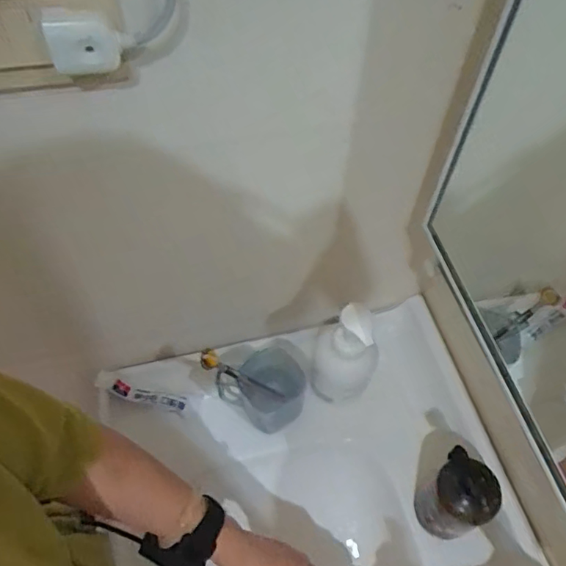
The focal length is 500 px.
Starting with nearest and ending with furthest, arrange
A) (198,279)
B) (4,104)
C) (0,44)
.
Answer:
(0,44)
(4,104)
(198,279)

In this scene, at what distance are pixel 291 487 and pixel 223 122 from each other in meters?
0.476

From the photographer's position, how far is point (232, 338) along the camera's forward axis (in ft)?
2.328

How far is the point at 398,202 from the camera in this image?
559 millimetres

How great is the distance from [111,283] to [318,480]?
0.367 meters

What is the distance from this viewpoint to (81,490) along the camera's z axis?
0.428 m

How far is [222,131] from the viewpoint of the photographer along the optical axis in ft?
1.446

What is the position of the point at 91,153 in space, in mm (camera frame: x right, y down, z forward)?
(-161, -109, 427)

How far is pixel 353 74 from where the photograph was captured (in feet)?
1.419

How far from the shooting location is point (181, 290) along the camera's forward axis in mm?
635

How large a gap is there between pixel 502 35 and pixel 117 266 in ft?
1.449

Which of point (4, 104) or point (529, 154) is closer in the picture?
point (4, 104)

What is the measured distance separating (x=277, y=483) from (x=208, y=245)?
1.082 ft

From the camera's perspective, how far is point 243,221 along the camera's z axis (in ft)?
1.817

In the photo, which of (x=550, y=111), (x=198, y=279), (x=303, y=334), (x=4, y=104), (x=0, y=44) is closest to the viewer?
(x=0, y=44)

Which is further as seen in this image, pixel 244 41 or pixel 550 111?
pixel 550 111

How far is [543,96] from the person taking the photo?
461mm

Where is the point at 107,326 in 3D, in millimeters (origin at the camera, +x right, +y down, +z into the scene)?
(-222, 55, 642)

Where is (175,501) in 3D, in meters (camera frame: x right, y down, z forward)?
(-0.102, 0.206, 0.478)

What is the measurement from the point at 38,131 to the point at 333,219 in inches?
12.03

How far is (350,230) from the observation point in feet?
1.937

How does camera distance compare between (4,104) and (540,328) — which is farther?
(540,328)

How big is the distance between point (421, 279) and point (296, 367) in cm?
21.4
